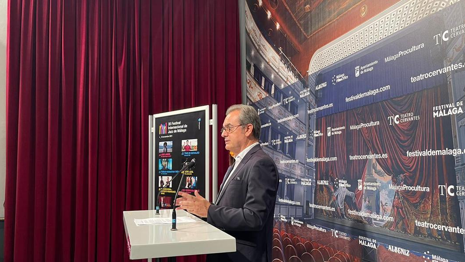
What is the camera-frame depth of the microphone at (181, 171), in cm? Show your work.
Opposite edges: (195, 158), (155, 213)
Real span parallel to the image plane ≈ 36.7 cm
Span in the image = √((195 − 155)² + (213 − 158)²) = 68 px
Focal length ≈ 330 px
Depth = focal length × real span ÷ span in the image = 330 × 36.7 ÷ 68 = 178.1 cm
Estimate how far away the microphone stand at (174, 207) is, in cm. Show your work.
Opposite edges: (182, 173), (172, 230)
Real span parallel to the image plane ≈ 24.7 cm
Span in the image = √((182 − 172)² + (230 − 173)²) = 58 px
Depth = focal length × real span ÷ span in the image = 330 × 24.7 ÷ 58 = 140.5 cm
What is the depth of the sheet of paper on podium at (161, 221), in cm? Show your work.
Opposite edges: (134, 222), (193, 218)
Real span parallel to the image plane ≈ 29.2 cm
Span in the image = √((193 − 134)² + (222 − 218)²) = 59 px
Depth = focal length × real span ÷ span in the image = 330 × 29.2 ÷ 59 = 163.3 cm
